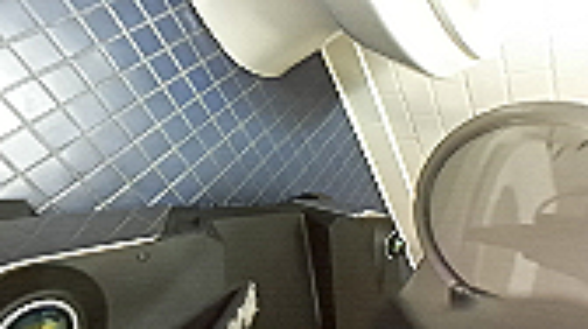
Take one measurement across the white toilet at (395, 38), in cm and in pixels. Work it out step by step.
Real span ≈ 48.3 cm
Endpoints: (215, 38), (495, 38)
Span in the image = 495 − 215 = 280 px
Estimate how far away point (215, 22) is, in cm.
60.6
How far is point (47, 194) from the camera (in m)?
0.443
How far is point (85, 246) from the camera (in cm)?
28.0
